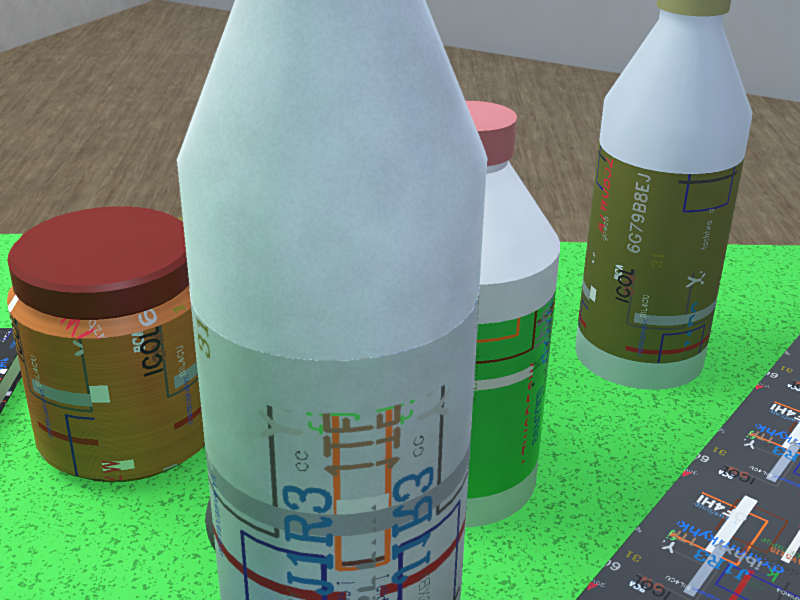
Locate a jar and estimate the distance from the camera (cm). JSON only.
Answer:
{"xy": [107, 342], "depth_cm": 39.2}

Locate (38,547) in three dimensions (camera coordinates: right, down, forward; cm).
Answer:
(-13.9, 9.5, 39.9)

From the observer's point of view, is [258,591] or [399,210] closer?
[399,210]

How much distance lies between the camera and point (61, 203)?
2528 millimetres

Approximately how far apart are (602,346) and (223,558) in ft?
0.83

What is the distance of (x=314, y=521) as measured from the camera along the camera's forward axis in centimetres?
26.8

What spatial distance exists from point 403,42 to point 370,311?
60 mm

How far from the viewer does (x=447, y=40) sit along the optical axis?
371.0 centimetres

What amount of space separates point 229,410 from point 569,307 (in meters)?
0.33

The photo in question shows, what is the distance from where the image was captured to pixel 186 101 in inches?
124.89

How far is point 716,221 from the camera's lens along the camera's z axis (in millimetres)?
457

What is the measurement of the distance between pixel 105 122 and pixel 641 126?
2776 mm

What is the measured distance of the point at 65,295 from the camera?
0.39 m

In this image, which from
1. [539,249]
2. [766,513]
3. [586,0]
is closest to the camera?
[766,513]

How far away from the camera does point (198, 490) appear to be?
1.406 ft

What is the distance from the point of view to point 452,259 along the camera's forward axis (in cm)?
24.5

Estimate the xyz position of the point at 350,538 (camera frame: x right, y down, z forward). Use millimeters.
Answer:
(-13, 62, 271)

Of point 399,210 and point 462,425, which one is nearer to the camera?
point 399,210
